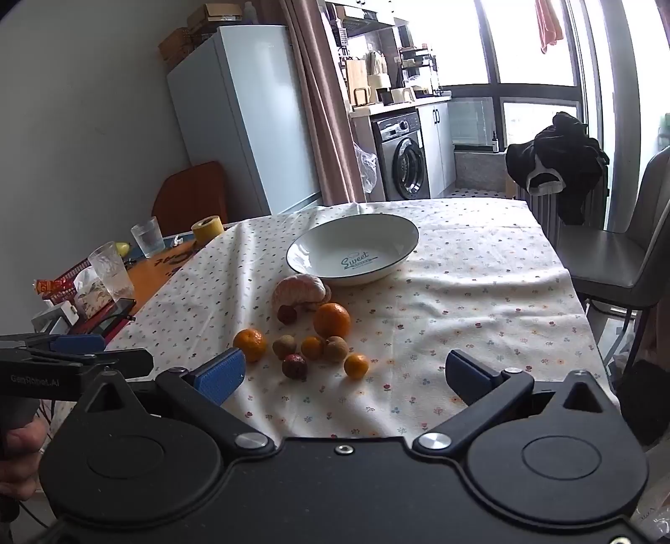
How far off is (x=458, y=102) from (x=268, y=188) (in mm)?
2295

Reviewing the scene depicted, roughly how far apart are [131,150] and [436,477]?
5.441 feet

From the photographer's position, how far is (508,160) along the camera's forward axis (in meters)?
1.150

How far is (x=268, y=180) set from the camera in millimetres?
1238

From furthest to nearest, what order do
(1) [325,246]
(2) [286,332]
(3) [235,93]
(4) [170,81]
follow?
(4) [170,81] → (3) [235,93] → (1) [325,246] → (2) [286,332]

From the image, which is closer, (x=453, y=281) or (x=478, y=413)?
(x=478, y=413)

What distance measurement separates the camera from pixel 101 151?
1.039 meters

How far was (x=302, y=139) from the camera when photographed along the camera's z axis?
1342mm

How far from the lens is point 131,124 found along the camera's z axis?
1.121 m

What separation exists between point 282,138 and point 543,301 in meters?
1.229

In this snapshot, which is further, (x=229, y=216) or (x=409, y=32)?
(x=409, y=32)

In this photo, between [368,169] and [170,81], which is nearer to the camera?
[170,81]

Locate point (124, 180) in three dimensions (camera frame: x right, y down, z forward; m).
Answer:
(-1.050, -0.458, 1.178)

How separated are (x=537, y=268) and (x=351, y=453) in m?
0.430

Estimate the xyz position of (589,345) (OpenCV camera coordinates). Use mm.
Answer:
(263, 75, 251)

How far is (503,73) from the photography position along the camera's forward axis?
206.8cm

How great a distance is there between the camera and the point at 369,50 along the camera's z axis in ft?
7.813

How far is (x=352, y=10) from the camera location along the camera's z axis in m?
1.491

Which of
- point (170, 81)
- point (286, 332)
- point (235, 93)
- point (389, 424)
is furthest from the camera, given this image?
point (170, 81)

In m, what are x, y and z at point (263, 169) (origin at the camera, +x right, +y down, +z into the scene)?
(-0.330, -0.439, 1.205)

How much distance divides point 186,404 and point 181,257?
760mm

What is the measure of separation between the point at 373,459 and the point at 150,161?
1.666 metres

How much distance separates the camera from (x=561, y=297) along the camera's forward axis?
32.2 centimetres
